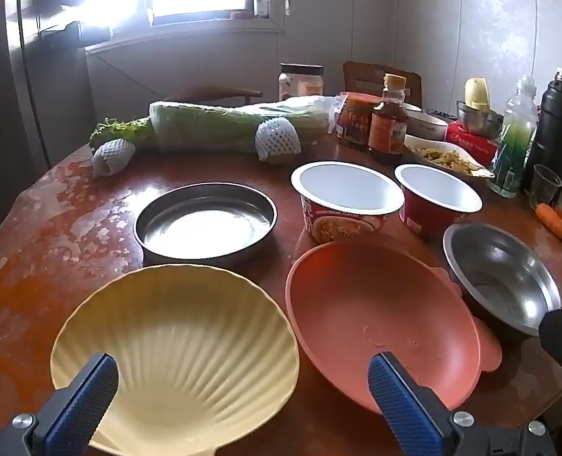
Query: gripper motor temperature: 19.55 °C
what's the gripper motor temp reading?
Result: The gripper motor temperature reads 19.55 °C.
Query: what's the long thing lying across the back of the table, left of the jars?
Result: a leafy vegetable in clear plastic wrap
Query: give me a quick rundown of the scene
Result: A reddish-brown table is covered with kitchen items, including a cream shell-shaped dish, a reddish-pink bowl, a dark-rimmed pan, a metal bowl and two paper tubs. Behind them are a wrapped leafy vegetable, jars and bottles, with a window at the back. Two dark gripper fingers show at the bottom of the frame.
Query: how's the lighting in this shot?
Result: Bright daylight comes from the window at the top left and leaves glare on the table.
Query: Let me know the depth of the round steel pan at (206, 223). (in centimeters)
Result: Roughly 31.0 cm from the viewpoint.
